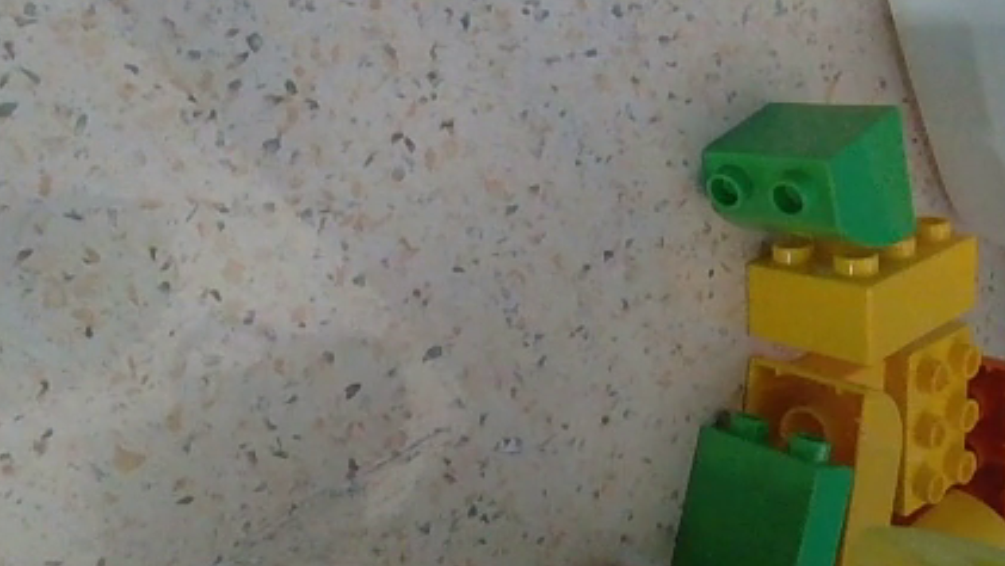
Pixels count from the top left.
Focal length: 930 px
Not the length, the width: how wide is the small green lego @ (805, 170)?
A: 29 mm B: 63 mm C: 43 mm
Answer:
C
depth from camera for the small green lego @ (805, 170)
A: 320 mm B: 119 mm C: 195 mm D: 72 mm
Answer:
C
